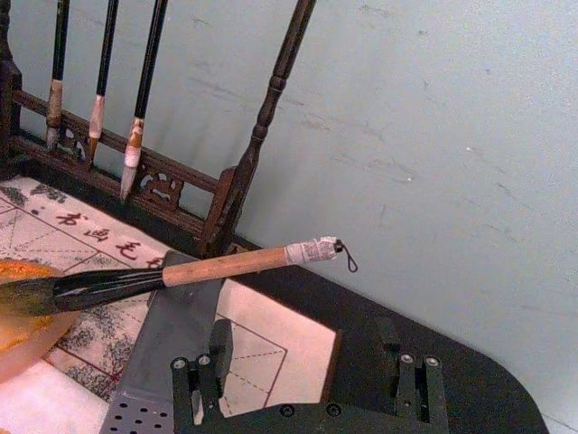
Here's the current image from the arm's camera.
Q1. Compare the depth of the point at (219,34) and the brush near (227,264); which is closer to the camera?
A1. the brush near (227,264)

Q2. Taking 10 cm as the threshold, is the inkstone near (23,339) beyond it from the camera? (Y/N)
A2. Y

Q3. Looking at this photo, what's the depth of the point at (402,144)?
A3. 37.3 cm

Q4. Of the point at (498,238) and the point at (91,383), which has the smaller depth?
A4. the point at (91,383)

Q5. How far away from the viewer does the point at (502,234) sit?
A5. 37.8 cm

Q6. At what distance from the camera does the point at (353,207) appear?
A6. 41.2 cm

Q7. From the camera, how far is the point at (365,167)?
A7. 39.3 cm

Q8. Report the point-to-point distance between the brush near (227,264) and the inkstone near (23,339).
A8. 14.3 cm

